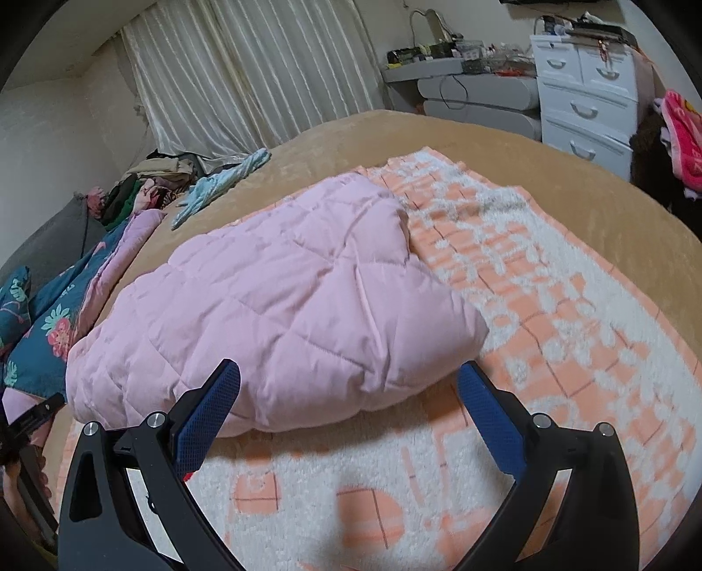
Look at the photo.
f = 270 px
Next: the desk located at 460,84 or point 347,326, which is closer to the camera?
point 347,326
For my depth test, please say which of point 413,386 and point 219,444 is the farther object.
point 219,444
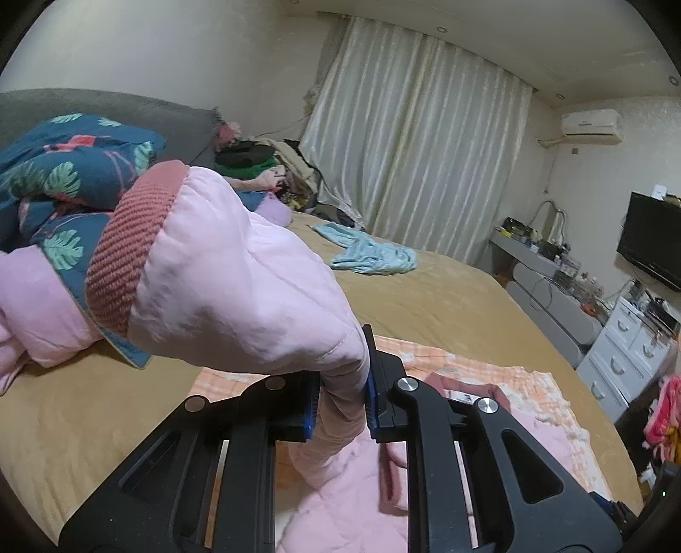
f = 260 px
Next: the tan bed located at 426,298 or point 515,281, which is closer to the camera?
the tan bed located at 426,298
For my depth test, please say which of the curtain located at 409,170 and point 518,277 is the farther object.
the curtain located at 409,170
